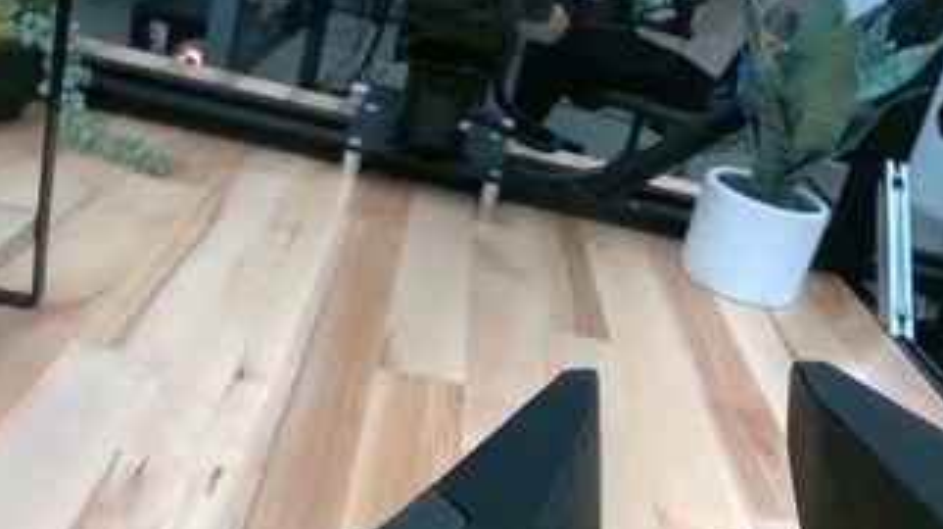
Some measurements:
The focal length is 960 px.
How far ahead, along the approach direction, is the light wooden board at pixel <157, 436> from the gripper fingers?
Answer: 23.3 cm
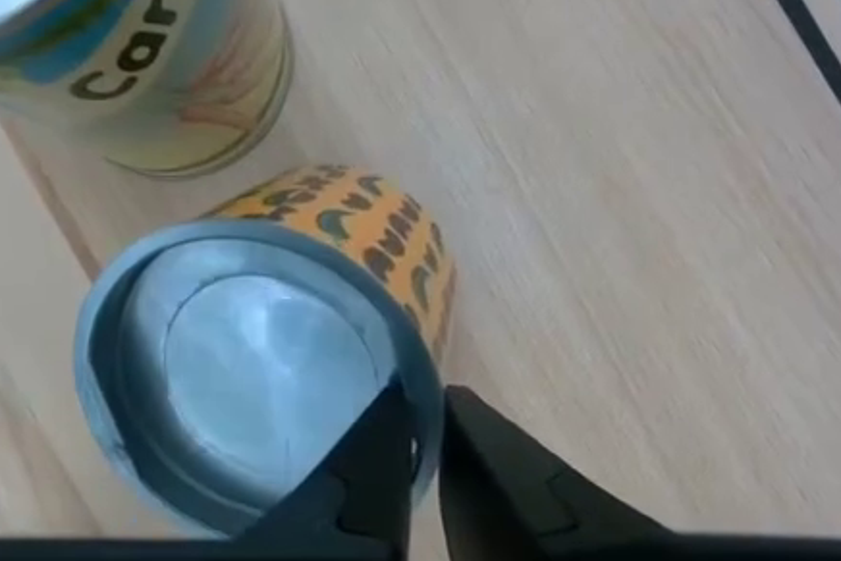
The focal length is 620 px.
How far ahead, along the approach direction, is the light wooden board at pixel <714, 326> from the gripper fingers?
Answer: 5.6 cm
